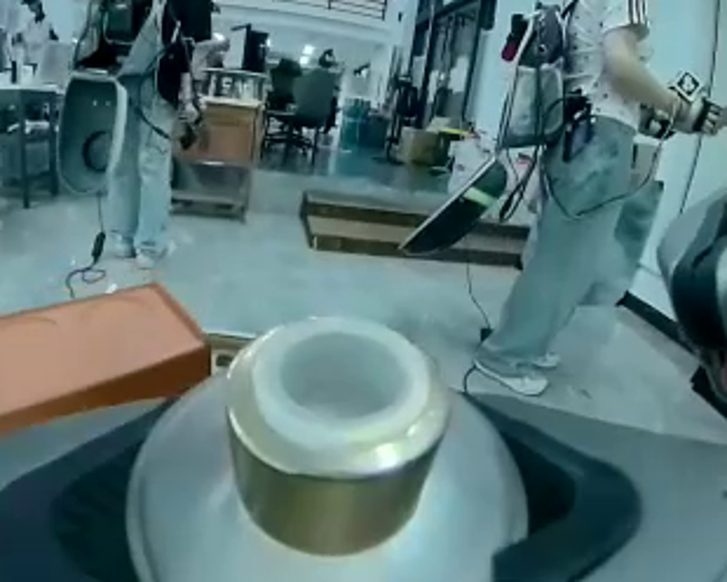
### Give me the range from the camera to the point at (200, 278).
Estimated at 61in.

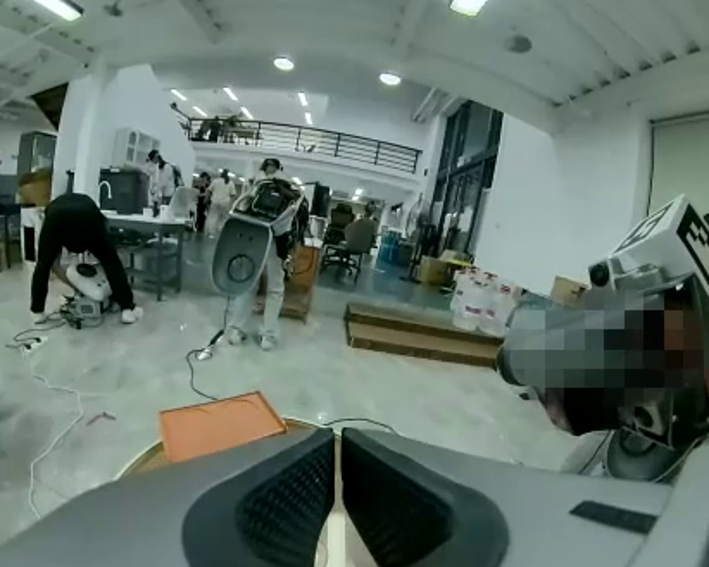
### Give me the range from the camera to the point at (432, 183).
Estimated at 261in.

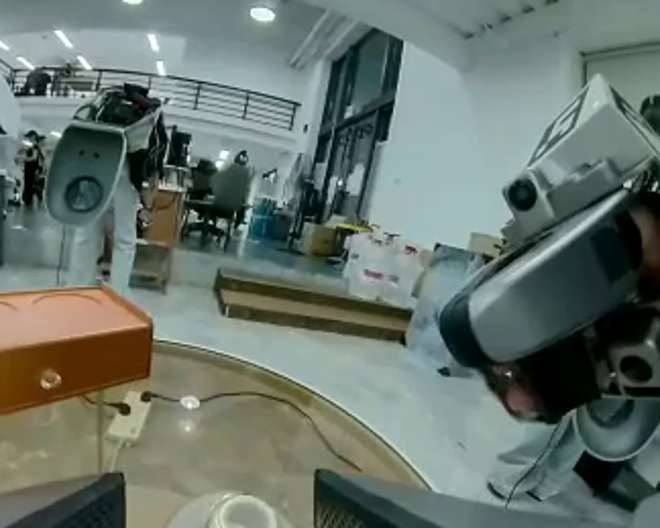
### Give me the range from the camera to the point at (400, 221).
Estimated at 155in.

